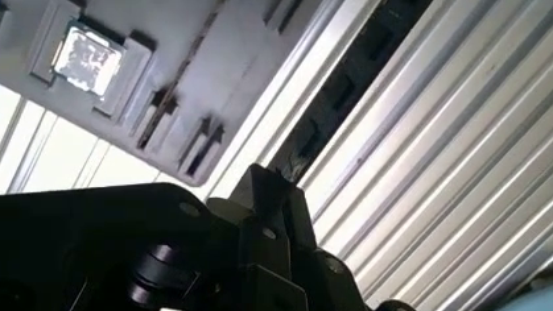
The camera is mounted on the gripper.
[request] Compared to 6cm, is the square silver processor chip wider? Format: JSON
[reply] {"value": false}
